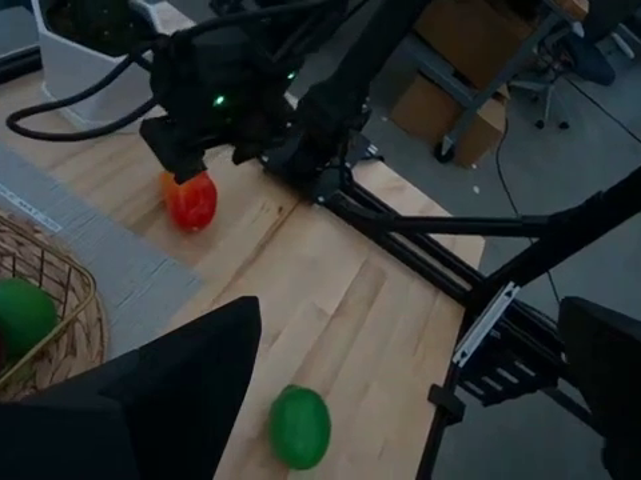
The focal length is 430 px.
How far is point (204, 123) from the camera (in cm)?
41.4
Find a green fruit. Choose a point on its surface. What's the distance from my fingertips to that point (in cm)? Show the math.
Where the fingertips would meet: pixel (415, 319), depth ~ 11.0 cm
Green fruit: pixel (299, 420), depth ~ 46.0 cm
Ahead = object depth - fingertip depth = 46.0 - 11.0 = 35.0 cm
Right of the fingertips ~ -9.1 cm
Down from the fingertips ~ 17.0 cm
Straight-line distance = sqrt(ahead**2 + right**2 + down**2) = sqrt(35.0**2 + (-9.1)**2 + 17.0**2) = 40.0 cm
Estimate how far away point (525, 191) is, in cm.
285.5
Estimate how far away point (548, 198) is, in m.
2.951
